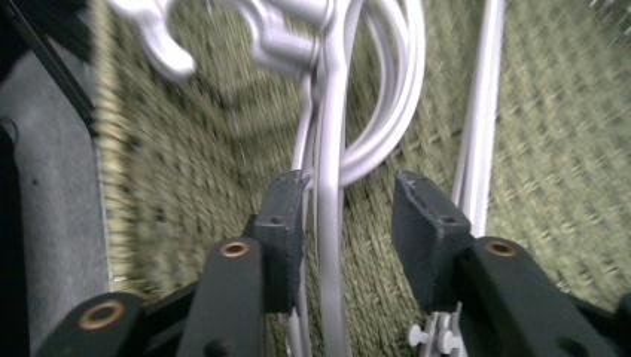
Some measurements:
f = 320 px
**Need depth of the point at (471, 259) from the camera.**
roughly 0.069 meters

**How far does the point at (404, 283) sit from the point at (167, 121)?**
roughly 0.144 meters

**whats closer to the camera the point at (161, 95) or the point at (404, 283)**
the point at (161, 95)

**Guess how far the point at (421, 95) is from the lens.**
roughly 0.209 meters

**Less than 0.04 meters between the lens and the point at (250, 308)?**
no

